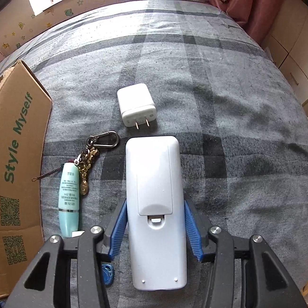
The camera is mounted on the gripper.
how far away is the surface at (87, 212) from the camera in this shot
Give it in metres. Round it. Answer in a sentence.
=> In camera coordinates, the surface at (87, 212) has a depth of 0.15 m.
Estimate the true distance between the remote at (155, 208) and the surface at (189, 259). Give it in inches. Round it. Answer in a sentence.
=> The distance separating the remote at (155, 208) and the surface at (189, 259) is roughly 3 in.
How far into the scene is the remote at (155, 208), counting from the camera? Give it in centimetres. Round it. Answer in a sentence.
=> From the viewpoint of this photo, the remote at (155, 208) is 10 cm away.
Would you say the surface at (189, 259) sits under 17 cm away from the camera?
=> yes
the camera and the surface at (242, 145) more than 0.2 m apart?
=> no
